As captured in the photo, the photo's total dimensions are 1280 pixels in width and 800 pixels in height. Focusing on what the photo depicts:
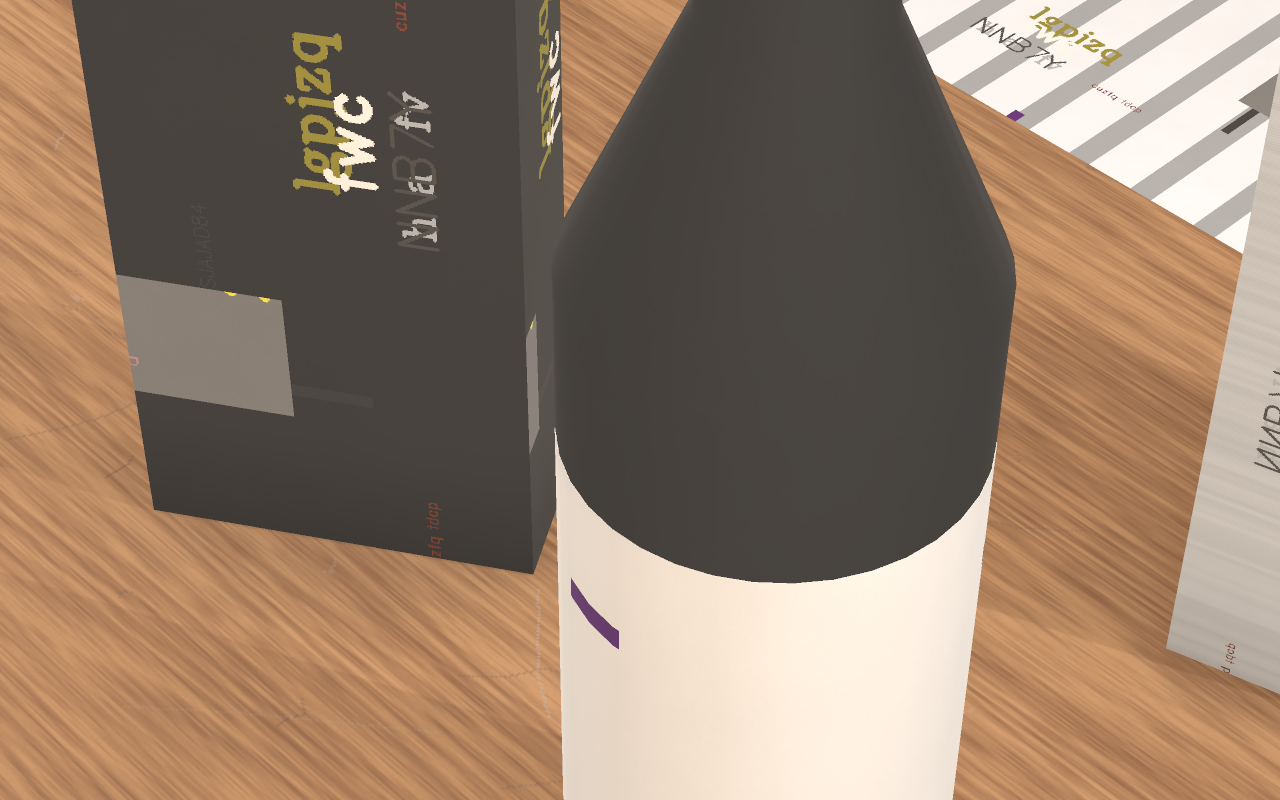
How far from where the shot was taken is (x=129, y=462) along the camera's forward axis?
69.5 centimetres

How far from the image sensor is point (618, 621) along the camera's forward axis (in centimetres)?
48.3

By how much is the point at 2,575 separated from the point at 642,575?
248 millimetres

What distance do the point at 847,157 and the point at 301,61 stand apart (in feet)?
0.613

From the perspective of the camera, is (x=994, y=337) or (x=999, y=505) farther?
(x=999, y=505)

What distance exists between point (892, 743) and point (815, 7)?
0.148 m

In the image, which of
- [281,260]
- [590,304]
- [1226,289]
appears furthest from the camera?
[1226,289]

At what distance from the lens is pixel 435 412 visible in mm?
637

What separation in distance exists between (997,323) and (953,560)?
0.156 ft

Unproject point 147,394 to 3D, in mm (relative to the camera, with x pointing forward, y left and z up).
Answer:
(655, 114, 1)

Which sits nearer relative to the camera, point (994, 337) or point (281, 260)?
point (994, 337)

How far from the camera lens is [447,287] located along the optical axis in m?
0.610

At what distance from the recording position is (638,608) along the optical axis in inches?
18.76

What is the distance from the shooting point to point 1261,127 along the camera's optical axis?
184.2cm

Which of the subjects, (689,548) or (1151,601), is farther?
(1151,601)

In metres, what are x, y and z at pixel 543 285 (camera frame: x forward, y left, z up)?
(0.625, 0.021, 0.025)

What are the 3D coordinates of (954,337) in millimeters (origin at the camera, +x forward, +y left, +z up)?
(442, -49, 10)

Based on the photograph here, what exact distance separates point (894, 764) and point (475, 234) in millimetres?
160

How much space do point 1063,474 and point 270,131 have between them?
220mm

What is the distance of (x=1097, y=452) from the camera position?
2.291 feet

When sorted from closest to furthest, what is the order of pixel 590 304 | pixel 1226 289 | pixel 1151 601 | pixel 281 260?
1. pixel 590 304
2. pixel 281 260
3. pixel 1151 601
4. pixel 1226 289

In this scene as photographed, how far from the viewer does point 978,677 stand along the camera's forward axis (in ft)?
2.115

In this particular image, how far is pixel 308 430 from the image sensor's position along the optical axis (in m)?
0.651
